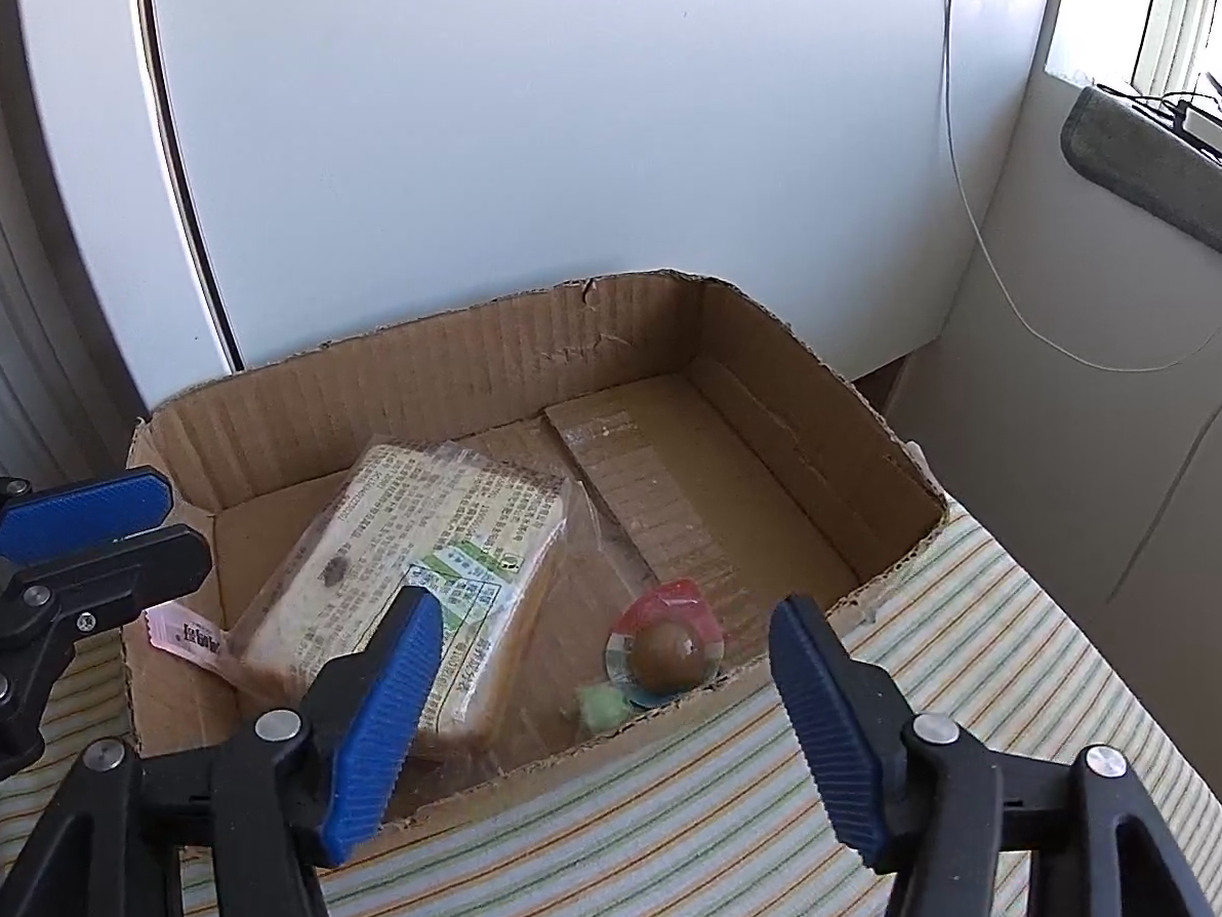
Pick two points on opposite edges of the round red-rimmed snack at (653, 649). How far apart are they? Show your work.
Actual span ≈ 4.1 cm
Edge pixels: (608, 675), (714, 616)
Apparent span = √((714 - 608)² + (675 - 616)²) = 121 px
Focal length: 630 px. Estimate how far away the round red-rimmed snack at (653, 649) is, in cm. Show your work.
Distance = focal length · actual span / apparent span = 630 · 4.1 / 121 = 21.3 cm
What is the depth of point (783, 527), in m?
0.256
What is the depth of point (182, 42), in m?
0.135
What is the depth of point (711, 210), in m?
0.316
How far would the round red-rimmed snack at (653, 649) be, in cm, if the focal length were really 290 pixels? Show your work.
Distance = focal length · actual span / apparent span = 290 · 4.1 / 121 = 9.8 cm
